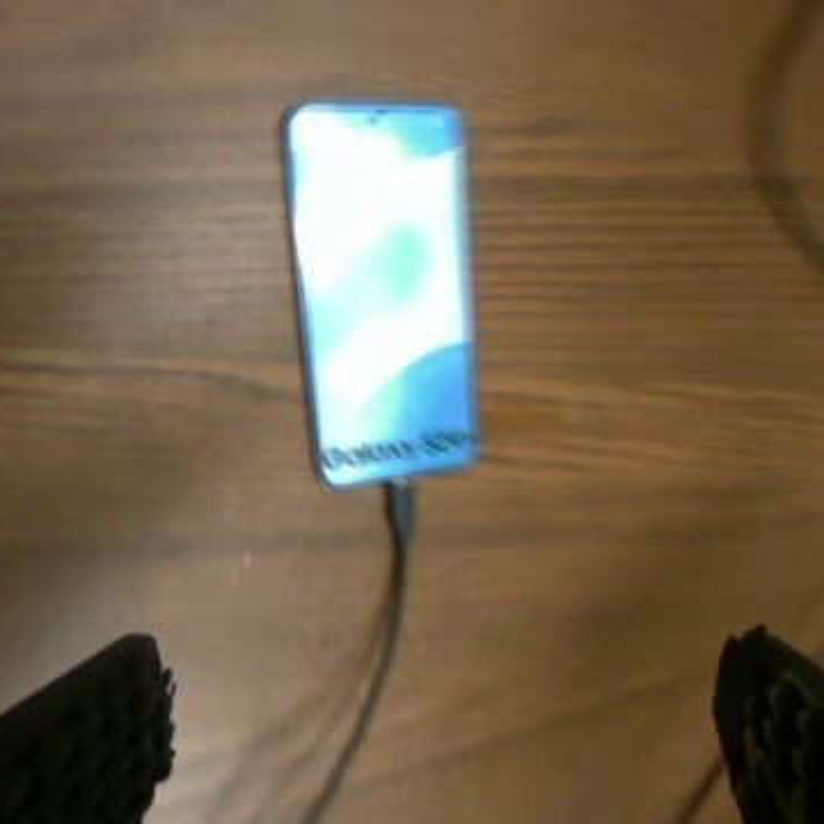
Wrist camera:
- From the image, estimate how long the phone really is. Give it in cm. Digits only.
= 15.7
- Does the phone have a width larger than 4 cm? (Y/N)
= Y
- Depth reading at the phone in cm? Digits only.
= 30.3
